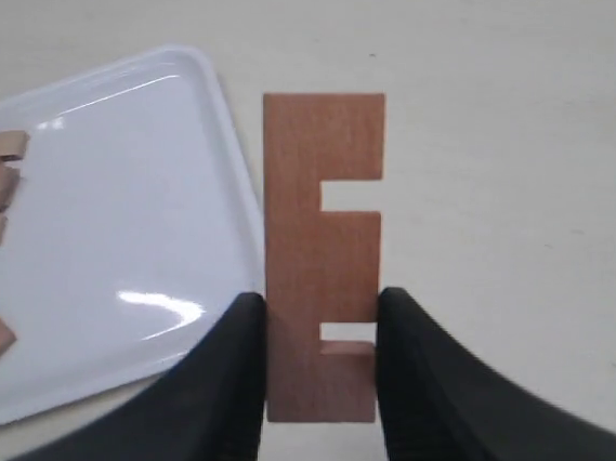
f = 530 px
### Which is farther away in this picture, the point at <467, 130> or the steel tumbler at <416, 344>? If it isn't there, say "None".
None

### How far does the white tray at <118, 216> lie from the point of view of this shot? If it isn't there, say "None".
0.301 meters

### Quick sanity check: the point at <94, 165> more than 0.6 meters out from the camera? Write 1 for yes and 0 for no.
0

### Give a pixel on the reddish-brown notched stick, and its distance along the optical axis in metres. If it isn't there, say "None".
<318, 206>, 0.114 meters

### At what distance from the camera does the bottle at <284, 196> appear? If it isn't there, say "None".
None

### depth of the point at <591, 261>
0.254 meters

